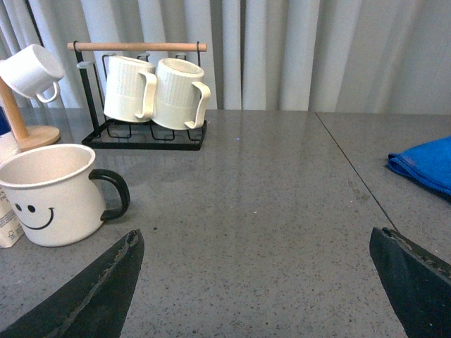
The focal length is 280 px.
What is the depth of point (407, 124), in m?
0.649
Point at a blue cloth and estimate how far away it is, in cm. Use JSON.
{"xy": [426, 163], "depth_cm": 42.8}
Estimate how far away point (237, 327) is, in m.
0.232
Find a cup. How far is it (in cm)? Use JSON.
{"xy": [53, 194], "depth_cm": 27.1}
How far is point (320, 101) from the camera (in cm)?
74.8
